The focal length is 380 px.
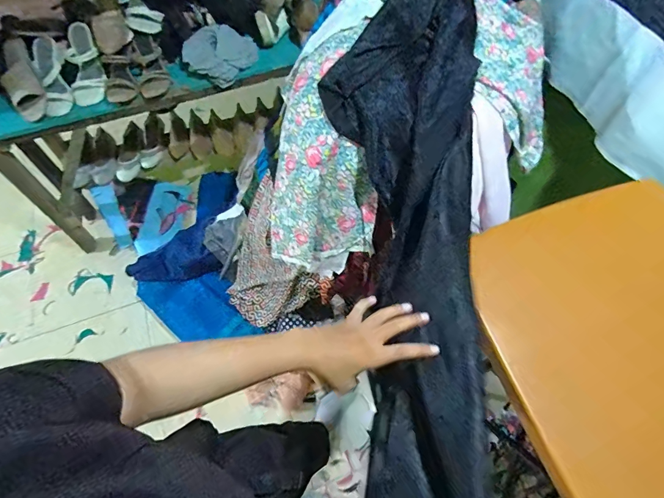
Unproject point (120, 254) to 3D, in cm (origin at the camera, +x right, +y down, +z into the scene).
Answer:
(-85.0, 2.3, 150.0)

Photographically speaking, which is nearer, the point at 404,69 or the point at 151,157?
the point at 404,69

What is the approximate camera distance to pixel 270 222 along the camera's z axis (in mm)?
987

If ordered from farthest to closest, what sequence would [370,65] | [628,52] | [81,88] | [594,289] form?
[81,88] > [628,52] > [370,65] > [594,289]

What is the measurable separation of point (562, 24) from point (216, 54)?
91.7 centimetres

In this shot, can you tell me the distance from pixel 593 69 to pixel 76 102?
1.37 m

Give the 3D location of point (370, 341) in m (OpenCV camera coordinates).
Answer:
(0.046, 0.111, 0.448)

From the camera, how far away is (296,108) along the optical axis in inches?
32.65

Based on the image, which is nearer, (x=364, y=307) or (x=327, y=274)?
(x=364, y=307)

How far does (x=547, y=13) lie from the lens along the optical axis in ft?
3.33

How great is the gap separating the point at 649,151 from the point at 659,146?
0.74 inches

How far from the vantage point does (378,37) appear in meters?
0.77

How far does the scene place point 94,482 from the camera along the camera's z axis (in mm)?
227

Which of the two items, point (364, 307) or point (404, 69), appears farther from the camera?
point (404, 69)

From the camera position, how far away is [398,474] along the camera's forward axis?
1.076ft

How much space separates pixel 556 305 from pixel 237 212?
38.18 inches

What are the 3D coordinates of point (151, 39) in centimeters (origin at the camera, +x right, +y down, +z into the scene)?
(-51.1, -59.3, 107.1)

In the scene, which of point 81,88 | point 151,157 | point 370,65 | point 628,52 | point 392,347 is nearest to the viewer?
point 392,347

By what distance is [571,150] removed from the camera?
109.3 cm

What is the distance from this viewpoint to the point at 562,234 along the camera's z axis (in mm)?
641

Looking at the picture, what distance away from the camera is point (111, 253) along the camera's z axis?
1.50 meters

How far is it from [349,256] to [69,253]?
48.04 inches

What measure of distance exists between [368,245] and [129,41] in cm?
90.0
